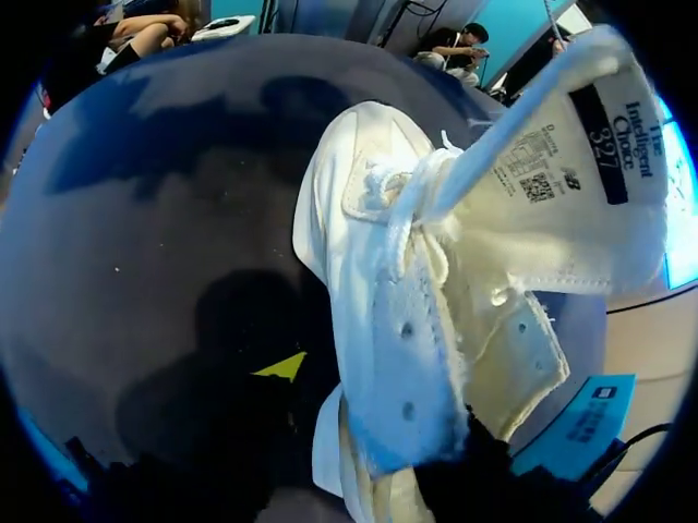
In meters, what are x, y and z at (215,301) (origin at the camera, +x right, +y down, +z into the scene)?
(-0.083, 0.022, 0.127)

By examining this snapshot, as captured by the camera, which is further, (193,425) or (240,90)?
(240,90)

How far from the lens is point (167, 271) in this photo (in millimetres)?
121

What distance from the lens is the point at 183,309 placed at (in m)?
0.12

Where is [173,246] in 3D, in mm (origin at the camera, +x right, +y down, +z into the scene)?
(-119, -14, 126)

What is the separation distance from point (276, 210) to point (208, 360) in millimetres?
109

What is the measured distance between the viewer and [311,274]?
14.7cm

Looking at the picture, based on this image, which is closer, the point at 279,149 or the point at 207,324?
the point at 207,324

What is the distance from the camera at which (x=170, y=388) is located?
0.341ft

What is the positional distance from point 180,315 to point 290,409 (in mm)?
93

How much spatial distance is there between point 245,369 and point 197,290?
59 mm

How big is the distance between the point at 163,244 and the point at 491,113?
1.673 feet

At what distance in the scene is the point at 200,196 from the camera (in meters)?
0.14

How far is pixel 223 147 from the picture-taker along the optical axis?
0.15 m

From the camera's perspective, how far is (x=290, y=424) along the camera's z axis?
12.0 centimetres

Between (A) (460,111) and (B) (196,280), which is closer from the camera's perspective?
(B) (196,280)

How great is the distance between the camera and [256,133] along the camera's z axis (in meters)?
0.16

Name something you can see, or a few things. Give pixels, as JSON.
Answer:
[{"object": "shoe", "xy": [404, 328]}]
